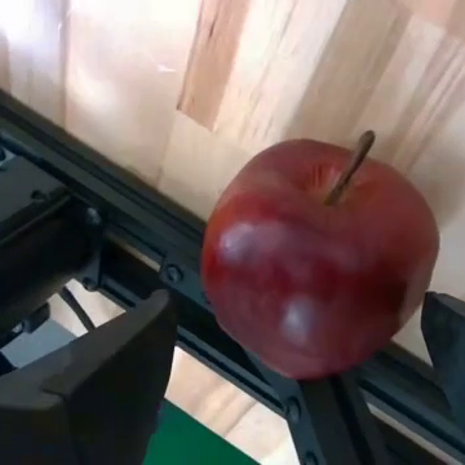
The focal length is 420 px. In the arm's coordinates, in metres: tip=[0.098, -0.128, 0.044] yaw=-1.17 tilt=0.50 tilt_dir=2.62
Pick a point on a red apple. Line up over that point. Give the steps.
Red apple: pixel (318, 258)
Spot straight below the gripper: (302, 309)
Error right in the image ≈ 0.001 m
Error up in the image ≈ 0.013 m
Image right, in the arm's axes = (cos(yaw), sin(yaw)) = (cos(-1.17), sin(-1.17)) = (0.390, -0.921)
Image up, in the arm's axes = (-sin(yaw), cos(yaw)) = (0.921, 0.390)
Move = error right · image right + error up · image up = 0.001 · (0.390, -0.921) + 0.013 · (0.921, 0.390) = (0.012, 0.004) m
Target = tip + move = (0.098, -0.128) + (0.012, 0.004) = (0.110, -0.124) m
Distance to move = √(0.012² + 0.004²) = 0.013 m
Lined up to begin with (within 0.02 m)? 0.013 < 0.02, so yes
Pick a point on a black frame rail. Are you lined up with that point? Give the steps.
Black frame rail: pixel (105, 258)
Spot straight below the gripper: (302, 309)
Error right in the image ≈ -0.116 m
Error up in the image ≈ -0.054 m, ignoring height (the point only appears above the landing spot because of the viewpoint)
Image right, in the arm's axes = (cos(yaw), sin(yaw)) = (cos(-1.17), sin(-1.17)) = (0.390, -0.921)
Image up, in the arm's axes = (-sin(yaw), cos(yaw)) = (0.921, 0.390)
Move = error right · image right + error up · image up = -0.116 · (0.390, -0.921) + (-0.054) · (0.921, 0.390) = (-0.095, 0.086) m
Target = tip + move = (0.098, -0.128) + (-0.095, 0.086) = (0.003, -0.042) m
Distance to move = √((-0.095)² + 0.086²) = 0.128 m
Lined up (within 0.02 m)? 0.128 ≥ 0.02, so no
